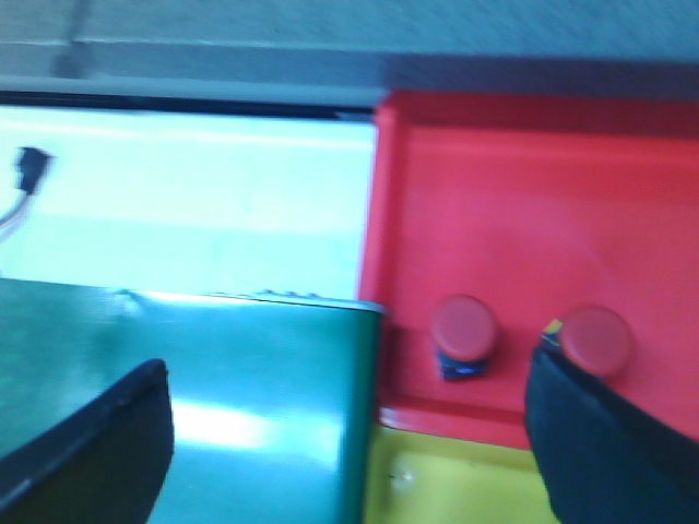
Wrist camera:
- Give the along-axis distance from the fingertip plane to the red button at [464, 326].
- about 16.7 centimetres
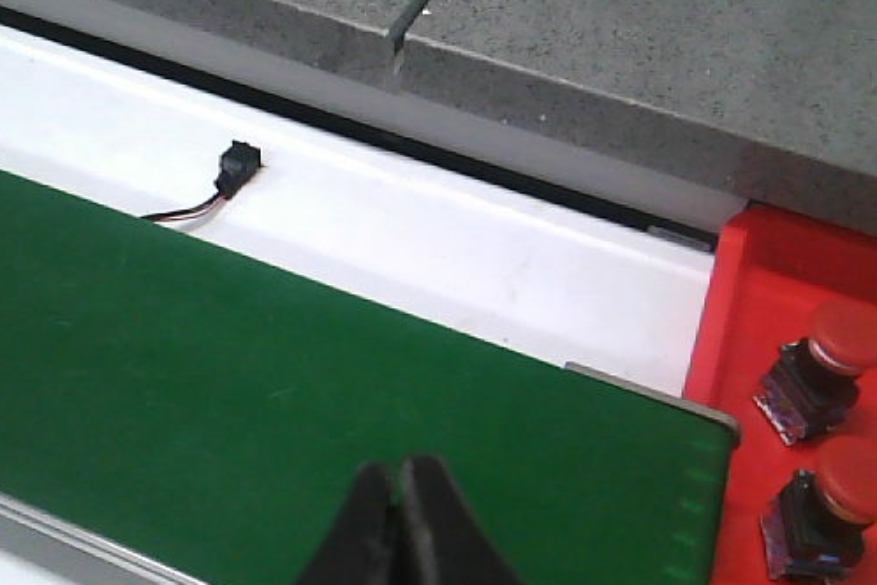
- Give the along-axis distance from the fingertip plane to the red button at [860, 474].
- about 20.5 centimetres
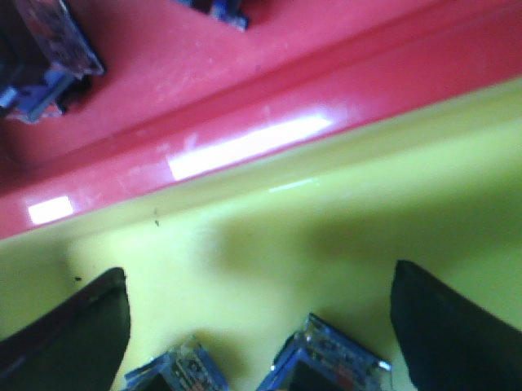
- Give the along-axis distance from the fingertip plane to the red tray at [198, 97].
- about 4.1 centimetres
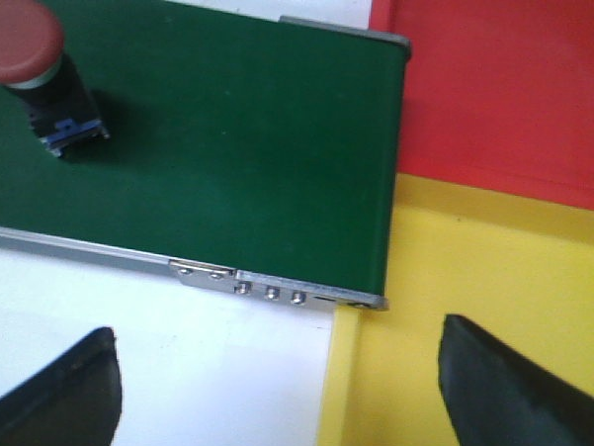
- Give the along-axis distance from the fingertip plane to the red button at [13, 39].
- about 10.0 centimetres
